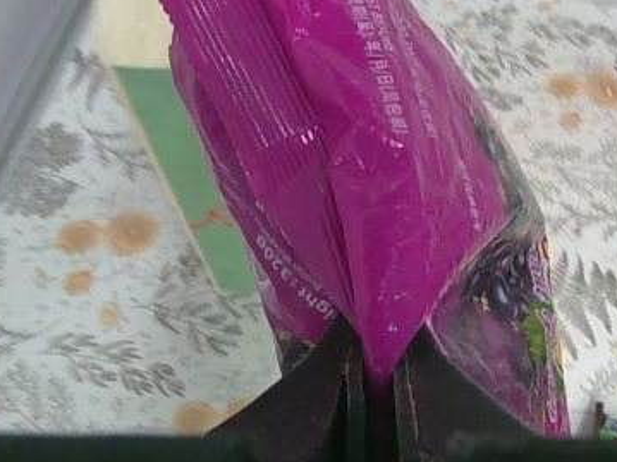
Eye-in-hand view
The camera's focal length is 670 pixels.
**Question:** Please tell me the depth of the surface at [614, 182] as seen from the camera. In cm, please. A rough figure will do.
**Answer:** It's roughly 56 centimeters from the lens.

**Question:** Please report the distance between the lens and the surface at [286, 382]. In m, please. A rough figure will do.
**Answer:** The depth is 0.10 meters.

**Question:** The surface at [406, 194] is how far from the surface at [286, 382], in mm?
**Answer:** Looks like 36 millimeters.

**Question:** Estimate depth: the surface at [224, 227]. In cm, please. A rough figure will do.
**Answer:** About 43 centimeters.

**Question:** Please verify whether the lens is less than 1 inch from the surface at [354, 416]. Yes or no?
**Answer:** No.

